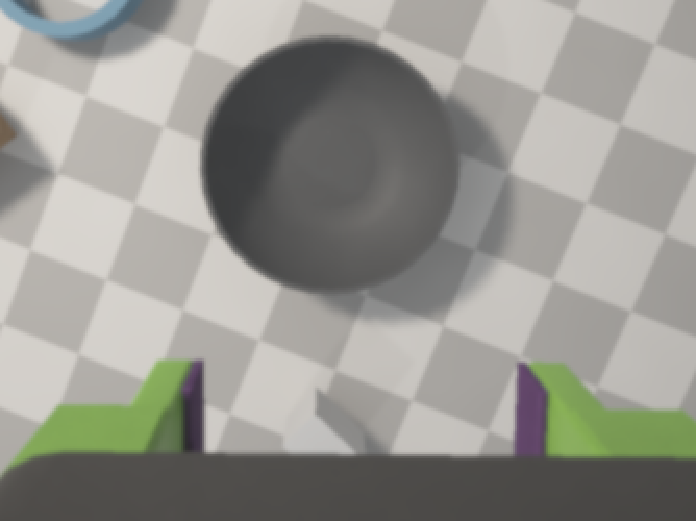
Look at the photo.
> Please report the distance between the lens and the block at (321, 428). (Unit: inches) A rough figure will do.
I'd estimate 16 inches.
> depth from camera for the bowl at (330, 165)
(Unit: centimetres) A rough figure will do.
I'd estimate 42 centimetres.
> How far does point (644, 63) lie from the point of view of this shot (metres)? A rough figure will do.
0.42 metres or so.
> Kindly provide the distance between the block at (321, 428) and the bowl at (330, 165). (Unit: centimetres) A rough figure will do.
Just about 15 centimetres.
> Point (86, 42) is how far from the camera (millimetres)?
Maybe 407 millimetres.
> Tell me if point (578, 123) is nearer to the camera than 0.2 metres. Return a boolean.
false
